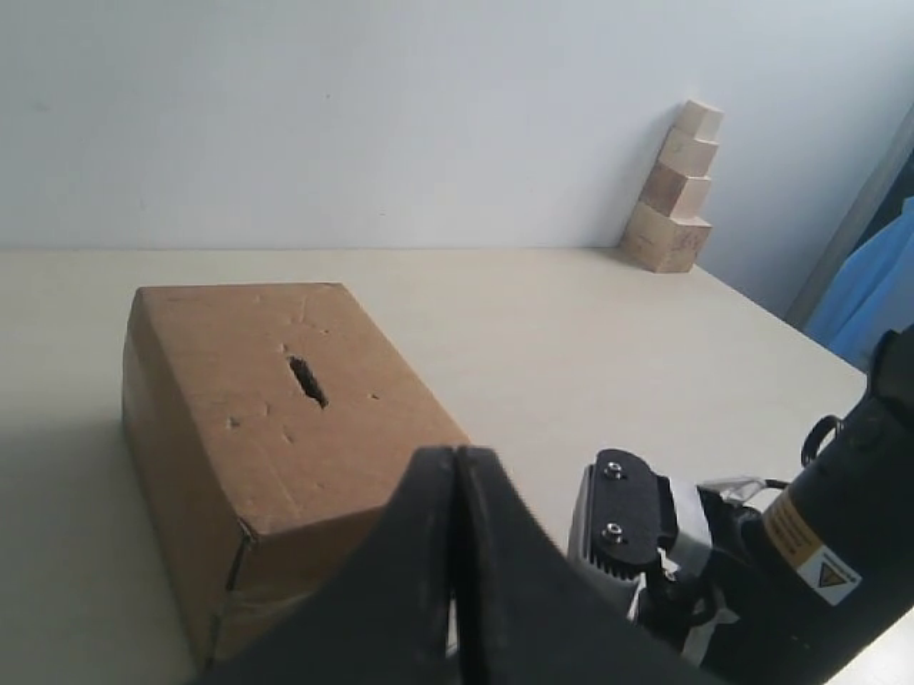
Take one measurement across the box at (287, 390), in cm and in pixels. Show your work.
Physical size ≈ 16.3 cm
Endpoints: (149, 504), (372, 321)
Apparent size = √((372 - 149)² + (504 - 321)²) = 288 px
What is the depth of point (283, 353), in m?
0.39
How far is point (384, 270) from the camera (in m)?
0.76
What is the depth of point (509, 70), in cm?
77.0
